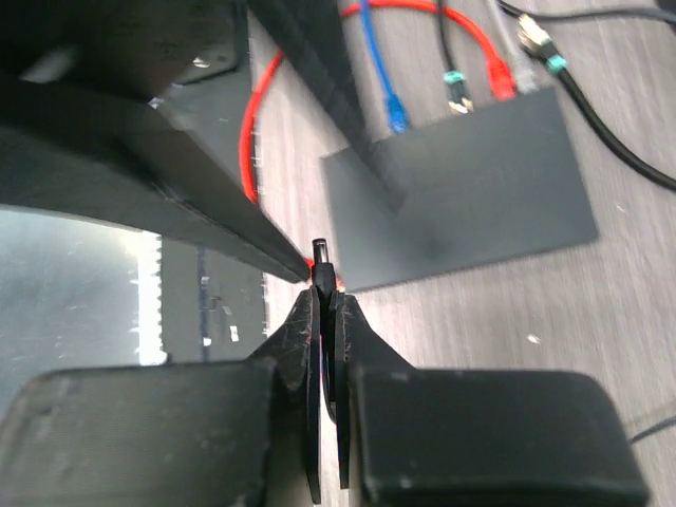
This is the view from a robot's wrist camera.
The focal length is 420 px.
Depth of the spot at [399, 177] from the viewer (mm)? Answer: 277 millimeters.
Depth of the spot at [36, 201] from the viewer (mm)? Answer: 83 millimeters.
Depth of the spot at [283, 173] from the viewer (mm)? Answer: 337 millimeters.
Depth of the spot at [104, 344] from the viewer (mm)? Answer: 381 millimeters.
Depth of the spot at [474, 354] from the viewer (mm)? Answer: 271 millimeters.
